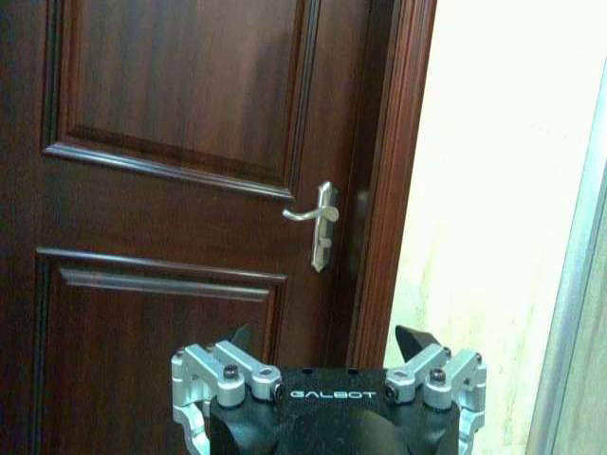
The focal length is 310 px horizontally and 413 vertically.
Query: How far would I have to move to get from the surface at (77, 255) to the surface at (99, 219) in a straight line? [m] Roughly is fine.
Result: It comes to 0.06 metres.
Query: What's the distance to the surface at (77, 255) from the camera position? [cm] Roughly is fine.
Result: About 53 centimetres from the camera.
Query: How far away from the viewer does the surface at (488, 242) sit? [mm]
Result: I'd estimate 683 millimetres.
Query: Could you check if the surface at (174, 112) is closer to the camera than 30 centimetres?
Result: No
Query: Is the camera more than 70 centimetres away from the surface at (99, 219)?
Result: No
